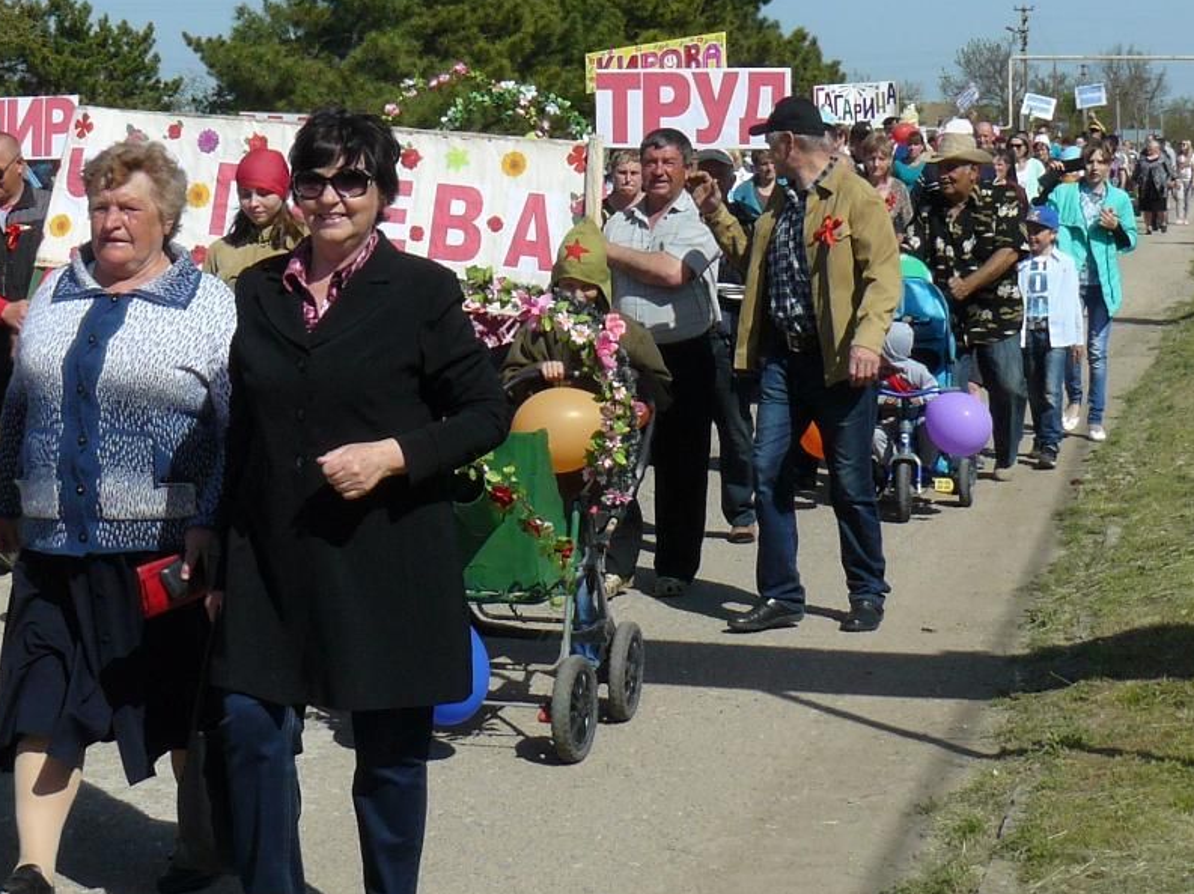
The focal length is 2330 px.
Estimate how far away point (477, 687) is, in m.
7.023
